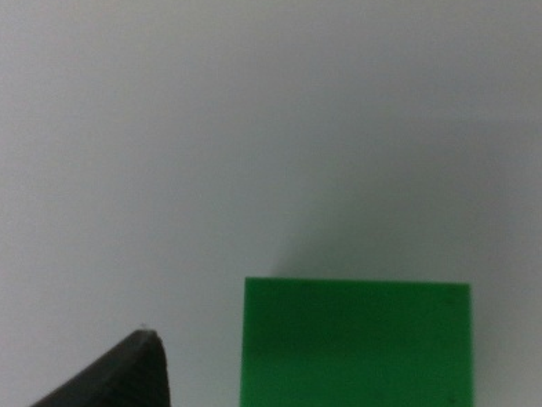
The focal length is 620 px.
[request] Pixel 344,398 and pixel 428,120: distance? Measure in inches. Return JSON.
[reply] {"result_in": 3.4}
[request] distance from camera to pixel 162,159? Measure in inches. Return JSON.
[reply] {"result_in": 7.1}
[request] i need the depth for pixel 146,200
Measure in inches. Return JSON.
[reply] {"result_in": 7.1}
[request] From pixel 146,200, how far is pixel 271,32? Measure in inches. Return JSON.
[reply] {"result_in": 2.4}
